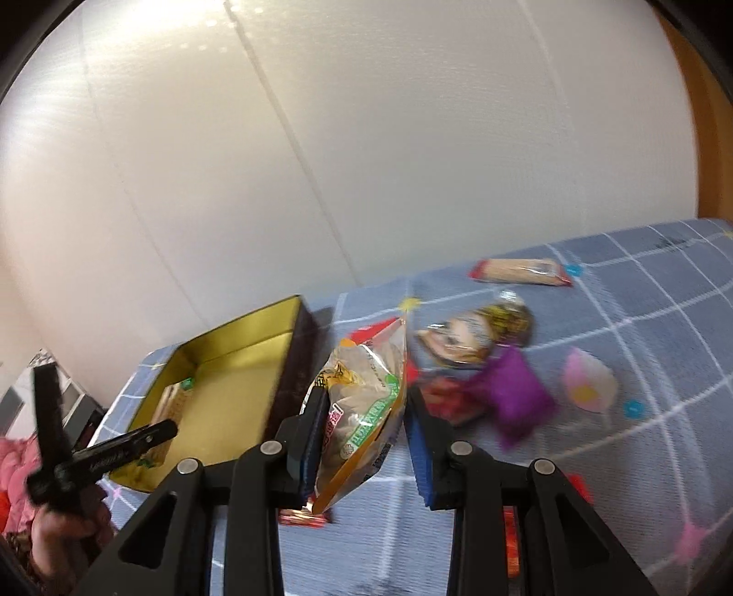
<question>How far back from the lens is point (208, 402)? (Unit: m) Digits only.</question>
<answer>0.337</answer>
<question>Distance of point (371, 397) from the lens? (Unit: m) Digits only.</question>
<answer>0.101</answer>
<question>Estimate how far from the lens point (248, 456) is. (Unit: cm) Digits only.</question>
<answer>6.9</answer>
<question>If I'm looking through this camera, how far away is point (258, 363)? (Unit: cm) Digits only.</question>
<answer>36.8</answer>
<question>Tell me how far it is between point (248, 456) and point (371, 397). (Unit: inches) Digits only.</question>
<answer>1.9</answer>
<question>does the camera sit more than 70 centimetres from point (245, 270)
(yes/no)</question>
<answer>no</answer>
